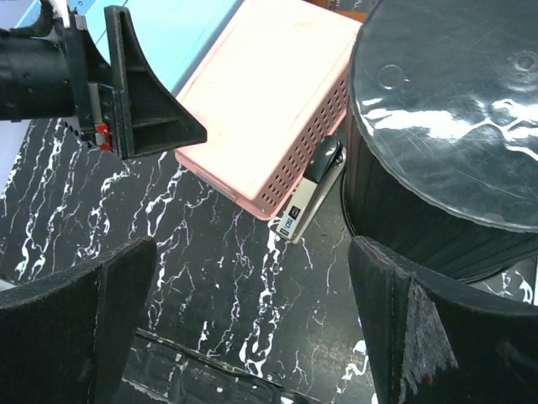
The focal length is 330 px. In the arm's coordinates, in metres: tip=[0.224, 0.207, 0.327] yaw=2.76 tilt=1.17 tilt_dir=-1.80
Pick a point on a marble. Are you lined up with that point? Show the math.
Marble: at (253, 337)
Spot straight below the gripper: (336, 275)
Offset right in the image ≈ -0.118 m
Offset up in the image ≈ -0.080 m
Image right, in the arm's axes = (cos(yaw), sin(yaw)) = (cos(2.76), sin(2.76)) = (-0.928, 0.372)
Image up, in the arm's axes = (-sin(yaw), cos(yaw)) = (-0.372, -0.928)
Move = offset right * image right + offset up * image up = -0.118 * (-0.928, 0.372) + (-0.080) * (-0.372, -0.928) = (0.139, 0.030) m
New position = tip + move = (0.224, 0.207) + (0.139, 0.030) = (0.363, 0.237) m
Length of the move = sqrt(0.139^2 + 0.030^2) = 0.142 m
Lined up (within 0.02 m)? 0.142 >= 0.02, so no
